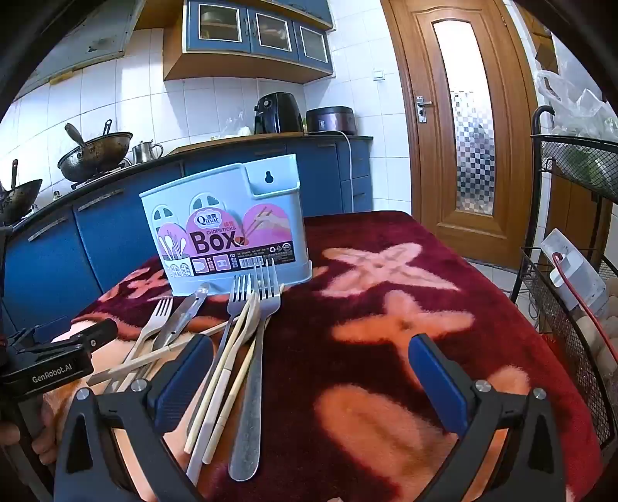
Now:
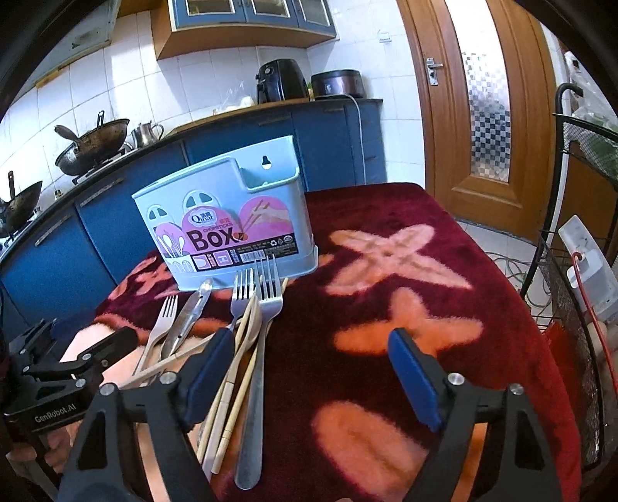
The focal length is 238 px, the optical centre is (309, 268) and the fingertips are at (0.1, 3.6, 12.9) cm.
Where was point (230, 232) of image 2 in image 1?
[232, 236]
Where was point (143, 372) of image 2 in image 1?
[134, 360]
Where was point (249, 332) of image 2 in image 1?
[247, 325]
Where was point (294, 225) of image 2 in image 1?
[292, 234]
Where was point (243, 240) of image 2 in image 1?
[244, 245]
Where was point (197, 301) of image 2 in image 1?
[192, 302]
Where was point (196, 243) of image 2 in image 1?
[197, 245]
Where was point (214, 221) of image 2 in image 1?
[218, 223]
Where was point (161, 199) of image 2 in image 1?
[169, 199]
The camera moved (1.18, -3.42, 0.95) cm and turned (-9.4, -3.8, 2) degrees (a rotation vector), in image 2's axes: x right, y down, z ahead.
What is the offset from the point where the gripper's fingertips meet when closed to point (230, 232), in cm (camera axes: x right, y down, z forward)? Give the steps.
In image 1: (232, 236)
Lens distortion: small
Without the rotation = (232, 236) rotated by (9.4, 3.8, -2) degrees = (245, 199)
Parallax in y = 199 - 232 = -33 px
Pixels from centre = 199 - 268 = -69 px
Depth = (focal length · move down - pixels from centre · move ahead) / parallax = (238 · (-3.42) - (-69) · 0.95) / (-33) = (-813.96 - (-65.55)) / (-33) = -748.41 / (-33) = 22.7 cm
Right of the camera ≈ -8.0 cm
Down from the camera ≈ -3.6 cm
From the fingertips = (right, down, depth) - fingertips = (-8.0, -3.6, 22.7) - (0.1, 3.6, 12.9) = (-8.1, -7.2, 9.8) cm
Between the fingers? no
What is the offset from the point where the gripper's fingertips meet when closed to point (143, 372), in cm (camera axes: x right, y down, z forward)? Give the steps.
In image 1: (134, 360)
Lens distortion: too large to triangulate
Estimated depth ≈ 15.3 cm
Right of the camera ≈ -14.4 cm
Down from the camera ≈ 9.0 cm
From the fingertips = (right, down, depth) - fingertips = (-14.4, 9.0, 15.3) - (0.1, 3.6, 12.9) = (-14.5, 5.4, 2.4) cm
Between the fingers? no
